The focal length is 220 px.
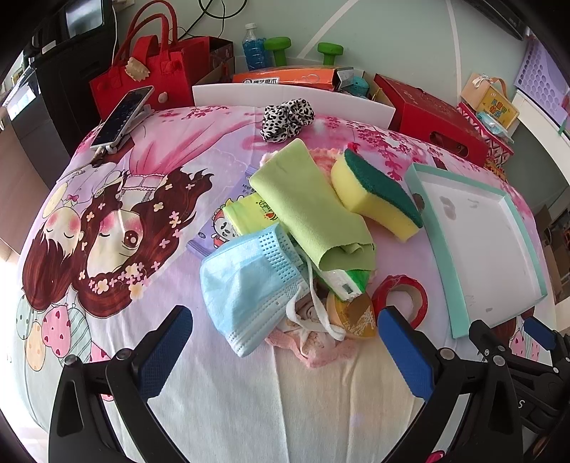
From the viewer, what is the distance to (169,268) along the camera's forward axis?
18.4cm

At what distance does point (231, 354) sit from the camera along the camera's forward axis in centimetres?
15.4

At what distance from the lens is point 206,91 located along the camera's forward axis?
341 millimetres

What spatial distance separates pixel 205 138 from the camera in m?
0.284

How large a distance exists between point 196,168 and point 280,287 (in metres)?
0.199

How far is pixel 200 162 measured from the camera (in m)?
0.256

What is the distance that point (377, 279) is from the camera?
196 mm

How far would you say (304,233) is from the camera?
0.411 ft

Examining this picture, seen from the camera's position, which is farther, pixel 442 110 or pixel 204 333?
pixel 442 110

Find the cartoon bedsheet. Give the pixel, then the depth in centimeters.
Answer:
(149, 199), 22.0 centimeters

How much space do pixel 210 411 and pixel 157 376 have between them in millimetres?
101

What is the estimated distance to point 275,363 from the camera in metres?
0.153

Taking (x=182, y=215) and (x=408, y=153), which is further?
(x=408, y=153)

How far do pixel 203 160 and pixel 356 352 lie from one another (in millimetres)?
278

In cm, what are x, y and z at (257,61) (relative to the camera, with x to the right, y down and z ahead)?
(-7.7, -52.9, 46.1)

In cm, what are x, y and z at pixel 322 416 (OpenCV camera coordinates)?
(3.1, 13.6, 13.2)

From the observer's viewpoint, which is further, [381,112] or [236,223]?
[381,112]

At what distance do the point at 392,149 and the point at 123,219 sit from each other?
1.339ft
